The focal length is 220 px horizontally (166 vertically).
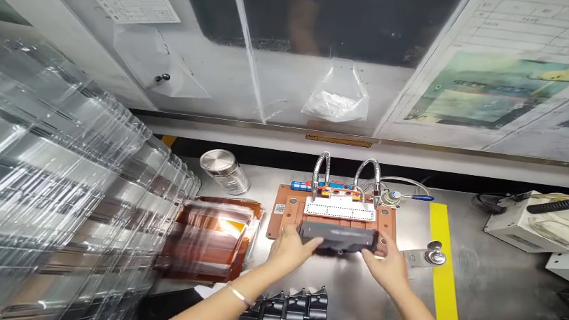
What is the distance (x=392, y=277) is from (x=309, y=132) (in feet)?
1.298

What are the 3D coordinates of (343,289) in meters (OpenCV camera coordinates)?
(0.173, 0.503, 0.563)

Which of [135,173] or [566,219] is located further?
[566,219]

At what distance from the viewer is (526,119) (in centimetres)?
32.8

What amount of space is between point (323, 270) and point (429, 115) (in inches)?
23.14

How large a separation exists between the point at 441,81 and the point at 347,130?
6.86 inches

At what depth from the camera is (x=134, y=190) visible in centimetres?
40.7

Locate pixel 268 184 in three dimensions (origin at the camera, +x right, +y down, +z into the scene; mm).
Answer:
(-46, 100, 661)

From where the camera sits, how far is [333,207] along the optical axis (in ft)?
1.628

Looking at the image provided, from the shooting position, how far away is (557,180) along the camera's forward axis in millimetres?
493

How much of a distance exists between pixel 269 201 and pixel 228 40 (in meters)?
0.466

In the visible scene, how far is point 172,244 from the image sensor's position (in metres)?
0.514

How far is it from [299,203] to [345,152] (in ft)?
0.653

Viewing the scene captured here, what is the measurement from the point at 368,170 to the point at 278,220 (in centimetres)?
29.5

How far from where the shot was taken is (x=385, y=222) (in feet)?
1.603

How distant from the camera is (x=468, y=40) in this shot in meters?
0.254

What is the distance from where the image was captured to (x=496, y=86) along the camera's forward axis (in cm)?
29.2

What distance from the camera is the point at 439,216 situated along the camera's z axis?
0.577 m

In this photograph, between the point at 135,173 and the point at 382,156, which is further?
the point at 382,156

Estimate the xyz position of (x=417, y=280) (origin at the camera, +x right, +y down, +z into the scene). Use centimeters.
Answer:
(33.2, 39.3, 46.4)
